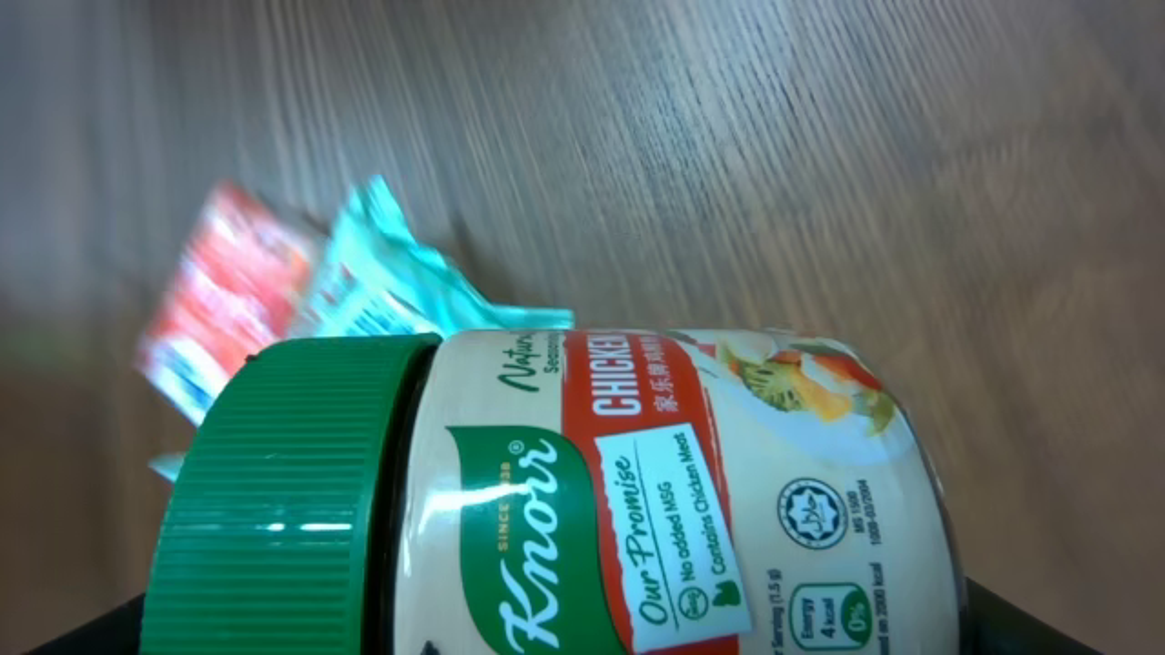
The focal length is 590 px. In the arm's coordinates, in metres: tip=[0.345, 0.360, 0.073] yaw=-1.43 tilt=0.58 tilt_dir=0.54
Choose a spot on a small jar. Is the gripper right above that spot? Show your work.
Small jar: pixel (585, 490)
Where the gripper would land: (575, 542)
Offset right in the picture ≈ 0.010 m
Offset up in the picture ≈ 0.015 m
Picture right, in the arm's axes = (cos(yaw), sin(yaw)) = (cos(-1.43), sin(-1.43)) = (0.140, -0.990)
Picture up, in the arm's axes = (-sin(yaw), cos(yaw)) = (0.990, 0.140)
Move = offset right × picture right + offset up × picture up = 0.010 × (0.140, -0.990) + 0.015 × (0.990, 0.140) = (0.016, -0.008) m
Goal = tip + move = (0.345, 0.360) + (0.016, -0.008) = (0.361, 0.352) m
Distance to move = √(0.016² + (-0.008)²) = 0.018 m
Lined up (within 0.02 m)? 0.018 < 0.02, so yes
